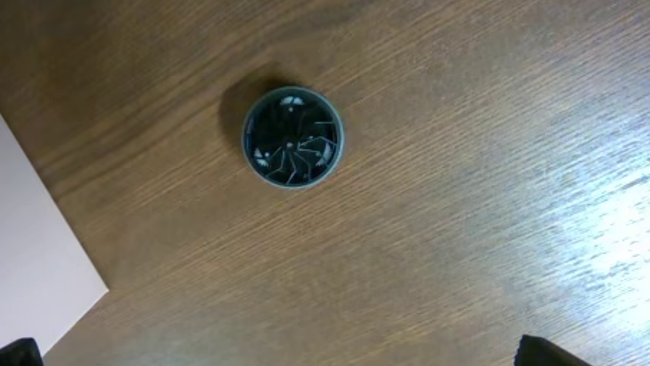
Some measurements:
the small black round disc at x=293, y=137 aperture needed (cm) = 5.1
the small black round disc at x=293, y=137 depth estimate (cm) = 23.8
